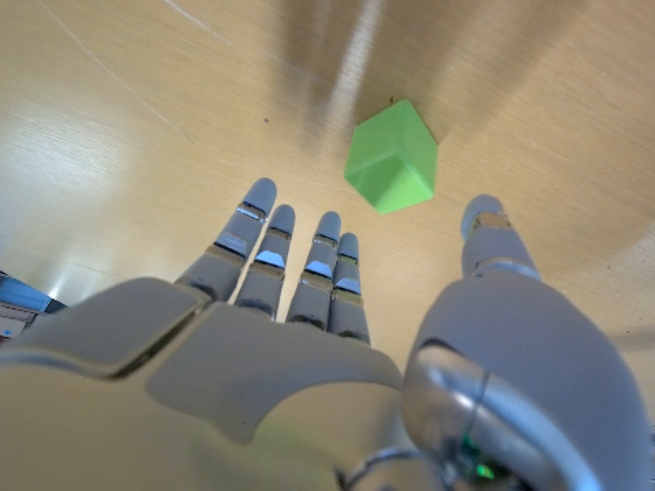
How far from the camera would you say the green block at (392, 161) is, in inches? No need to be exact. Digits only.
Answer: 6
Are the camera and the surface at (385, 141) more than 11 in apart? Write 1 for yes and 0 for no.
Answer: 0
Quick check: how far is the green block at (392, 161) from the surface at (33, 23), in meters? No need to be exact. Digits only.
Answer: 0.23
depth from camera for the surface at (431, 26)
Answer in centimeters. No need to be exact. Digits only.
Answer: 14
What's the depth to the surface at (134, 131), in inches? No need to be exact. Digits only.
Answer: 11
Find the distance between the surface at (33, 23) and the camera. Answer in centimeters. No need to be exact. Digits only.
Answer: 21
